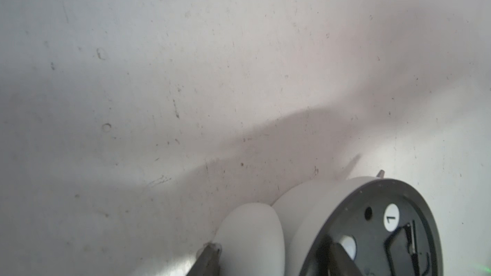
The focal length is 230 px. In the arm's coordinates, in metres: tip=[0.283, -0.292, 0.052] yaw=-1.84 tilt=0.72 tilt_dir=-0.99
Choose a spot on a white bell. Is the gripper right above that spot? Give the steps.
White bell: pixel (247, 263)
Spot straight below the gripper: (253, 244)
Gap right in the picture ≈ -0.007 m
Gap up in the picture ≈ -0.002 m
Picture right, in the arm's axes = (cos(yaw), sin(yaw)) = (cos(-1.84), sin(-1.84)) = (-0.266, -0.964)
Picture up, in the arm's axes = (-sin(yaw), cos(yaw)) = (0.964, -0.266)
Move = gap right × picture right + gap up × picture up = -0.007 × (-0.266, -0.964) + (-0.002) × (0.964, -0.266) = (0.000, 0.007) m
Target = tip + move = (0.283, -0.292) + (0.000, 0.007) = (0.283, -0.285) m
Distance to move = √(0.000² + 0.007²) = 0.007 m
Lined up (within 0.02 m)? 0.007 < 0.02, so yes
